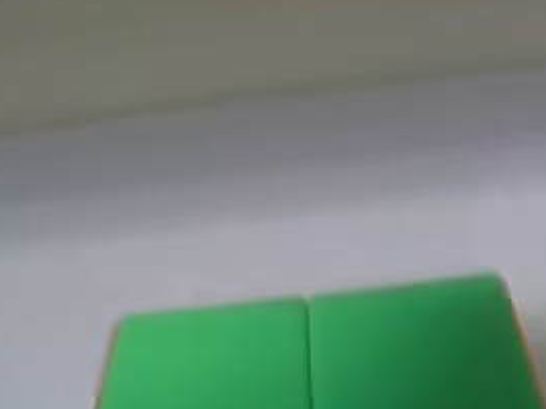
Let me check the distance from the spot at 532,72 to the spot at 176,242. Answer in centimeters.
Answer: 13.8
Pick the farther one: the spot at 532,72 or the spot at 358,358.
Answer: spot at 532,72
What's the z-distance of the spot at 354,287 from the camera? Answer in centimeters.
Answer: 16.9
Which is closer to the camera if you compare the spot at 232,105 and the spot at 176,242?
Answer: spot at 176,242
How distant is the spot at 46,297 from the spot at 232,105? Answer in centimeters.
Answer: 9.4
